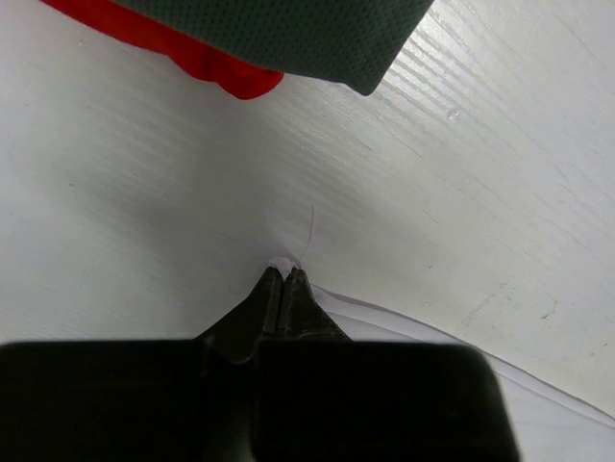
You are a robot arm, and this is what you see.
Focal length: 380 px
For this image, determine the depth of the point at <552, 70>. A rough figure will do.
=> around 0.12 m
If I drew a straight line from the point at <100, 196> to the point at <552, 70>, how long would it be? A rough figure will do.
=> around 0.15 m
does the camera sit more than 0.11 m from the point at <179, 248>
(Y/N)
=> Y
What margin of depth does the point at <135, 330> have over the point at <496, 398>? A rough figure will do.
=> around 0.13 m
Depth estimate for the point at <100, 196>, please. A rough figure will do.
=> around 0.13 m
